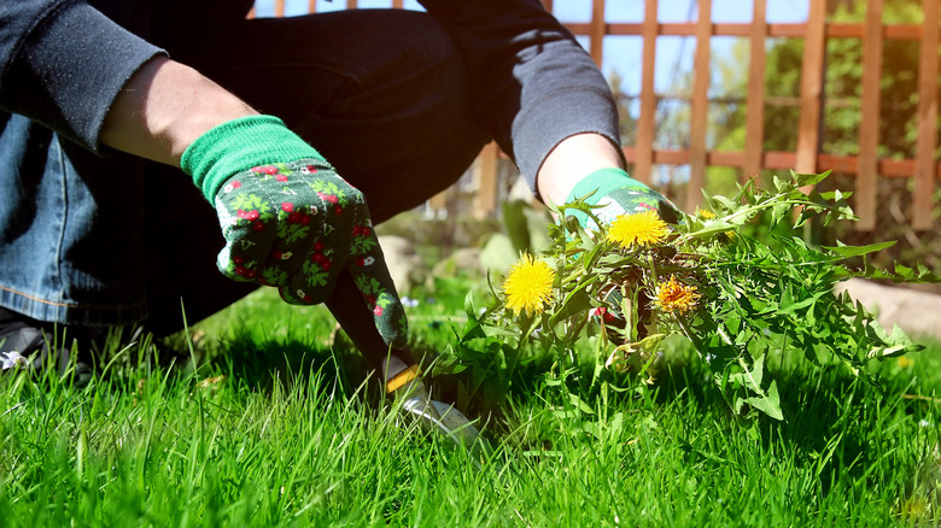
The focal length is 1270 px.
Is the green glove cuff located at (240,151) bigger than the green foliage located at (711,297), or the other way around?
1. the green foliage
2. the green glove cuff
Answer: 1. the green foliage
How far does the green foliage located at (711,297) sit from the gardening glove located at (290,217)?
1. 16.4 centimeters
2. 30.2 centimeters
3. 55.8 centimeters
4. 8.9 centimeters
Answer: 2. 30.2 centimeters
What depth does the camera see the gardening glove located at (290,217) at?
1. 87.5 centimeters
2. 126.4 centimeters
Answer: 1. 87.5 centimeters
How far is the green glove cuff located at (240,151) from me, looking through this camera?
1. 280.1 centimeters
2. 159.2 centimeters
3. 90.4 centimeters
Answer: 3. 90.4 centimeters
